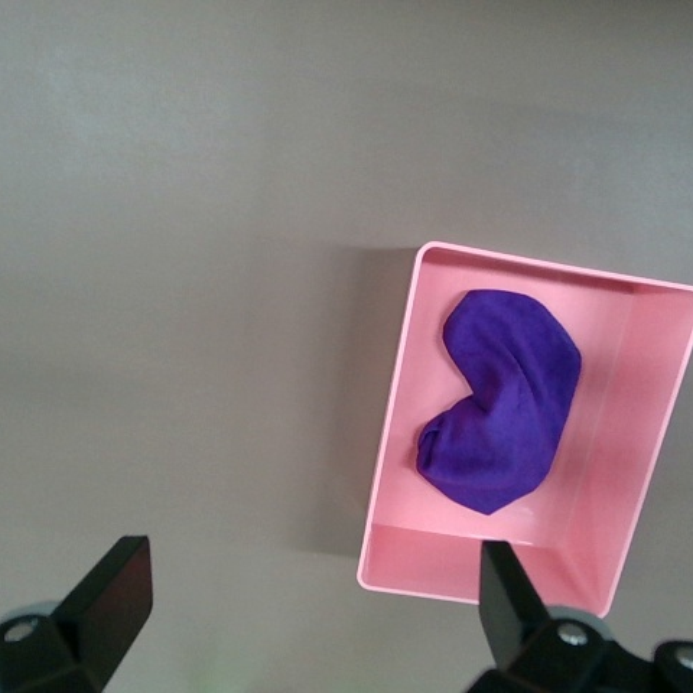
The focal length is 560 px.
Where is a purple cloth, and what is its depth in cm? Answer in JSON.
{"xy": [488, 448], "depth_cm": 54.8}
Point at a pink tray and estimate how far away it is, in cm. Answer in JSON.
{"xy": [633, 325], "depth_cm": 54.8}
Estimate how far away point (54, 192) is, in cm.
53.0
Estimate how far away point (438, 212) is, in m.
0.535
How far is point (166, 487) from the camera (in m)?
0.600
